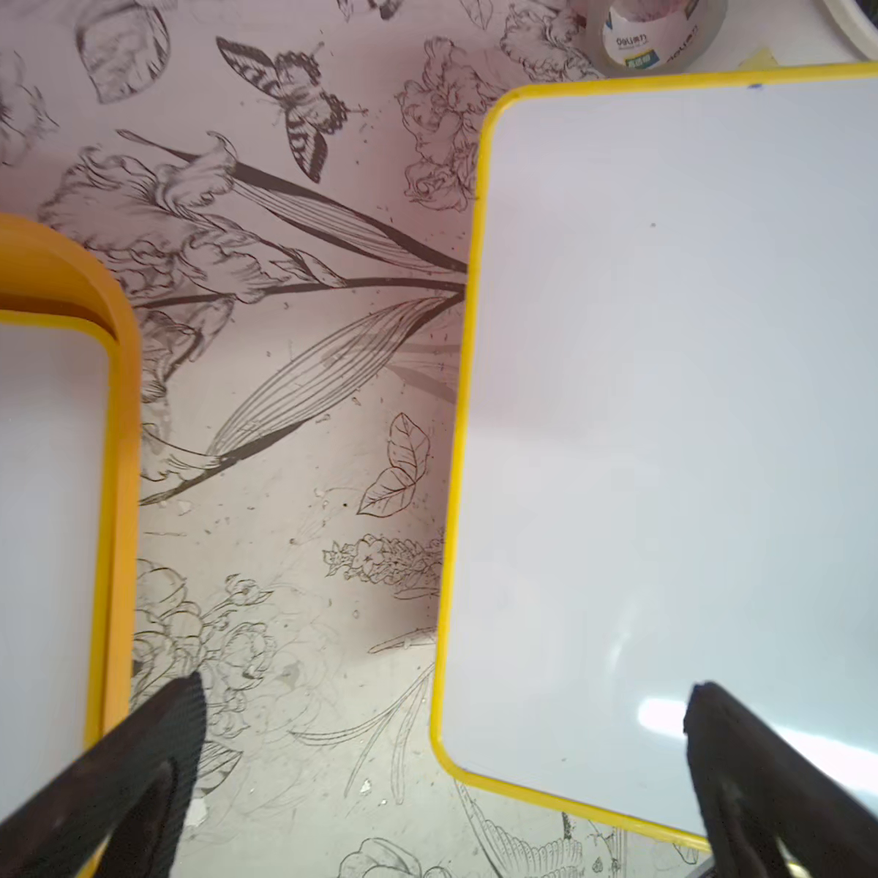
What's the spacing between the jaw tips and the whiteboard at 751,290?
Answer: 0.186 meters
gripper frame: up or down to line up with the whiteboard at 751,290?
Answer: up
